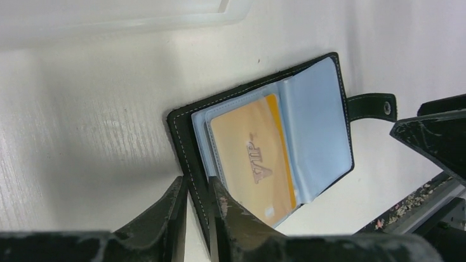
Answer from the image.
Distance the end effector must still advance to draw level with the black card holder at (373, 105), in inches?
3.2
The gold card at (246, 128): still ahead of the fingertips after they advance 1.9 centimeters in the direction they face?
Yep
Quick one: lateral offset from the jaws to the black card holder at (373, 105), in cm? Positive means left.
-14.0
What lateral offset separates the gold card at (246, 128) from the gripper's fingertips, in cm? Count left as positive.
-3.0
